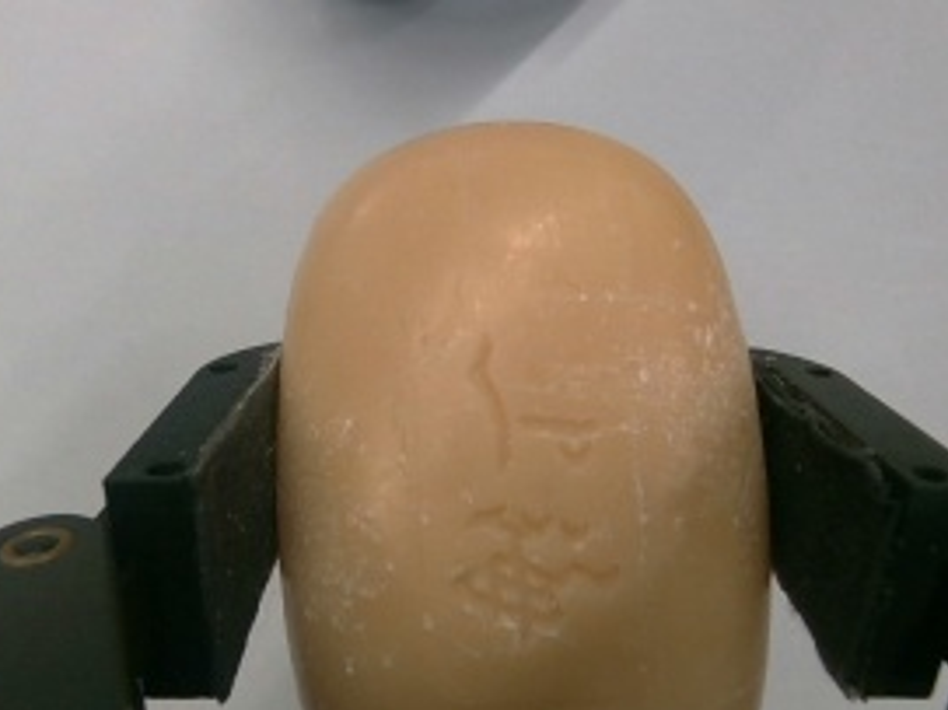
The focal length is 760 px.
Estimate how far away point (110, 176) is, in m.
0.202
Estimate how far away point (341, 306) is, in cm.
8.8
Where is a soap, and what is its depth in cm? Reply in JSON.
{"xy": [522, 519], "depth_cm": 7.8}
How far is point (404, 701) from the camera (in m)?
0.078
